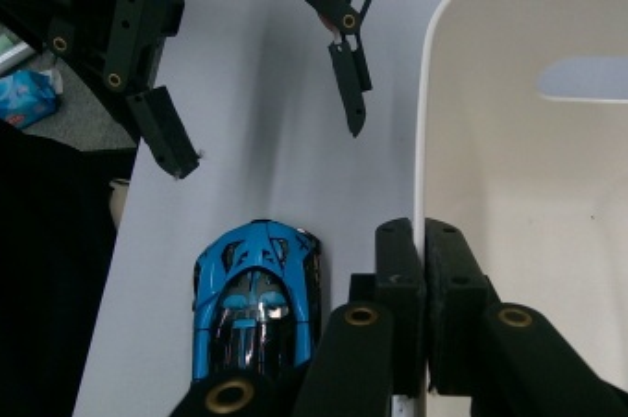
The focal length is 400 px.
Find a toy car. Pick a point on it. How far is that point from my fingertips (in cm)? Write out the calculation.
Where the fingertips would meet: at (406, 244), depth ≈ 11.2 cm
Toy car: at (255, 274), depth ≈ 22.0 cm
Ahead = object depth - fingertip depth = 22.0 - 11.2 = 10.8 cm
Right of the fingertips ≈ -7.4 cm
Down from the fingertips ≈ 2.2 cm
Straight-line distance = √(ahead² + right² + down²) = √(10.8² + (-7.4)² + 2.2²) = 13.3 cm
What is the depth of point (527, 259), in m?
0.233
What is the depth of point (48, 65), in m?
1.200
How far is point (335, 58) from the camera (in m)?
0.169
